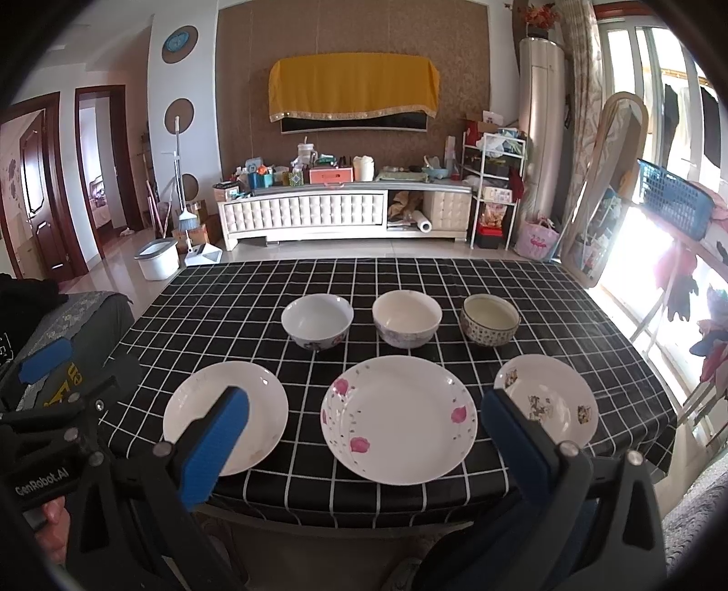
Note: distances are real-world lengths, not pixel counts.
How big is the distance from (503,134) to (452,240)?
0.86m

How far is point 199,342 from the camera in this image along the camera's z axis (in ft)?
1.43

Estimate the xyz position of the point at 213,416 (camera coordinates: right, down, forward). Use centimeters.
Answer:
(-5.4, 3.8, 8.3)

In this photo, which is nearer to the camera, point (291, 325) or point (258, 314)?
point (291, 325)

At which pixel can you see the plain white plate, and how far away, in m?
(265, 415), 0.316 m

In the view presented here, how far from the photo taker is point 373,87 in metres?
1.42

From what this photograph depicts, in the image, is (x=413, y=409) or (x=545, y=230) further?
(x=545, y=230)

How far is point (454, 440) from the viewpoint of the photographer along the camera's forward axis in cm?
28.6

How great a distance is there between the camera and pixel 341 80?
4.534 ft

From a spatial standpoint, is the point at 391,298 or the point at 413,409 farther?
the point at 391,298

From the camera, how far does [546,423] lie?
11.61 inches

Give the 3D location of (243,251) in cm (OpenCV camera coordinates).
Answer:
(-83.3, -39.2, 175.8)

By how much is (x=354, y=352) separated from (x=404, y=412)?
13.1cm

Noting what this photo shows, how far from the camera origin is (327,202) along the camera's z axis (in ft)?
5.41

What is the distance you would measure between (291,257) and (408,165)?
1074 mm

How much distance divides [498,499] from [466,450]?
8.5 centimetres

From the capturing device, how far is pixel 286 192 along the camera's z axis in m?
1.57

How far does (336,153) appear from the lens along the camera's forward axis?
1.75 metres
